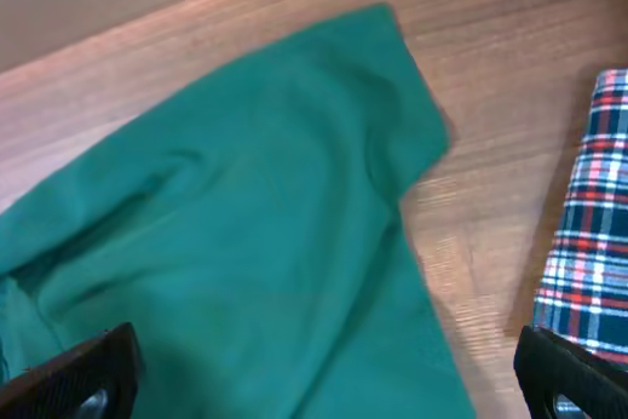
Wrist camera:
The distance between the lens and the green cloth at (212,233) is 34.1 cm.
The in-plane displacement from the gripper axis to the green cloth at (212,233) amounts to 10.9 cm to the left and 9.7 cm down.
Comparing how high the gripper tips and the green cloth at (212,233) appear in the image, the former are lower.
